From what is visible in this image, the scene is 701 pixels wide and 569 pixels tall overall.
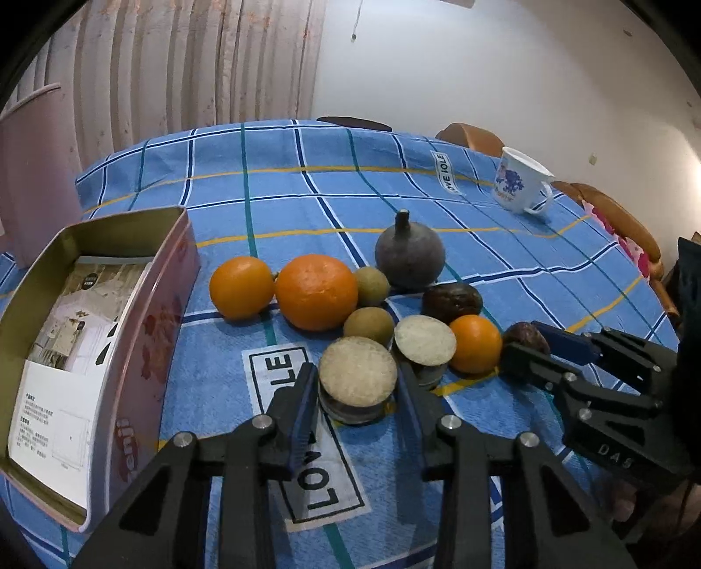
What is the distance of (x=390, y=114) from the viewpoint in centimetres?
203.2

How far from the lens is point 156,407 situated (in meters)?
0.098

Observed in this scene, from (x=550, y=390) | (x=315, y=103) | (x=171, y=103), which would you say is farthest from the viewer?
(x=315, y=103)

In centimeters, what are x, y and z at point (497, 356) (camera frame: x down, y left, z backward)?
(3.2, -8.5, -14.1)

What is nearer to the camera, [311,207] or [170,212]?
[170,212]

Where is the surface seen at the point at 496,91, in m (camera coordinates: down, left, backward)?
(-1.886, -1.285, -1.591)

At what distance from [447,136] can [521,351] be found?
178.5 cm

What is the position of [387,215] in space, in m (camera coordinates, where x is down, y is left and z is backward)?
(-0.091, -0.036, -0.272)

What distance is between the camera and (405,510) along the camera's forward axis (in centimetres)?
9.0

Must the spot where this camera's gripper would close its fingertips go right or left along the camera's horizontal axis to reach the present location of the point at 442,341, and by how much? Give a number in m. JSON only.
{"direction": "right", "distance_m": 0.045}

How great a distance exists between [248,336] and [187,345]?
0.127 feet

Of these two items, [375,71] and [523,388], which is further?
[375,71]

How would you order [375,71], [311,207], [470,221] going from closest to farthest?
[311,207] < [470,221] < [375,71]

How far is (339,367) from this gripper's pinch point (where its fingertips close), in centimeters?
2.3

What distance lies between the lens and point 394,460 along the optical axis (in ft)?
0.353

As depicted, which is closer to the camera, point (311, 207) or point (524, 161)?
point (311, 207)

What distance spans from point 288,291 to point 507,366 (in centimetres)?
13.7

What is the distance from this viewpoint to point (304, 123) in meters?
0.334

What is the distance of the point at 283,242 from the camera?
21.0 centimetres

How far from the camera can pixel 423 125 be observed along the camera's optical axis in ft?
6.695

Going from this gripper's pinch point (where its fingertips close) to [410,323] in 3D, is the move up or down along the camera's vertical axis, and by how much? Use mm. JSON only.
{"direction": "up", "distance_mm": 23}

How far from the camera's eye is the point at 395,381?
110 mm

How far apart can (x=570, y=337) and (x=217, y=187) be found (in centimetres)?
37.0

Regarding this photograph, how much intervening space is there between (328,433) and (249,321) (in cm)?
8.1

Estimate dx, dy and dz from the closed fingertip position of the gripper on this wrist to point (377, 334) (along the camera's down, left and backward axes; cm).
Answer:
(-1.8, -1.3, -0.7)

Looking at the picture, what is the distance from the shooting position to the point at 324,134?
0.333 meters

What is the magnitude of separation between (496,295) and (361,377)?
0.521ft
